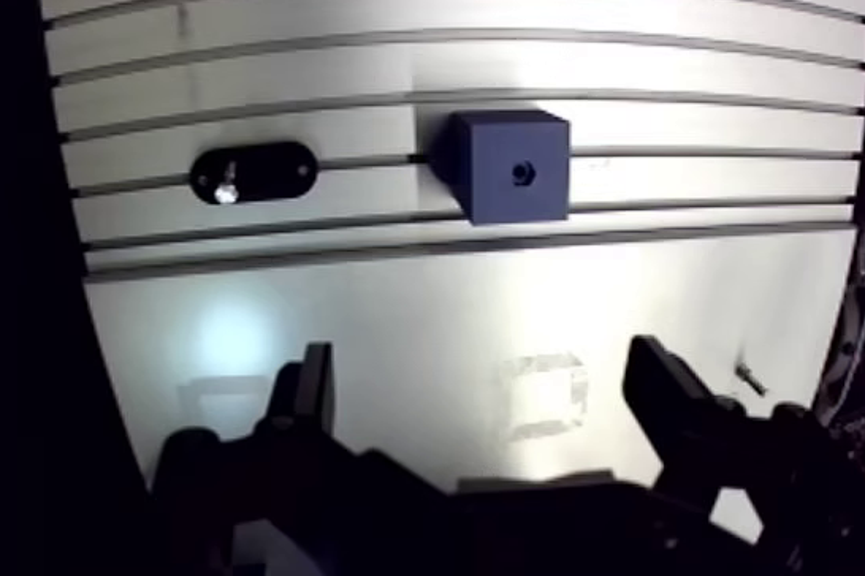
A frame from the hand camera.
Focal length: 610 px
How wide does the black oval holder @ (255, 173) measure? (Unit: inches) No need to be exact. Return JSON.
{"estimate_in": 2}

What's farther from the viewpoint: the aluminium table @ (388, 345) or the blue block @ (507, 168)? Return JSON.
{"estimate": "aluminium table"}

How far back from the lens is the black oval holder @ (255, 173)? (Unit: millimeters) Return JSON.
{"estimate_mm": 467}

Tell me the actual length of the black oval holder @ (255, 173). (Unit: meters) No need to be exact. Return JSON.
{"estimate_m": 0.11}

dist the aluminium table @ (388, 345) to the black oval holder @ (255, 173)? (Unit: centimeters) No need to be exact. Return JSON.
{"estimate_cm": 19}

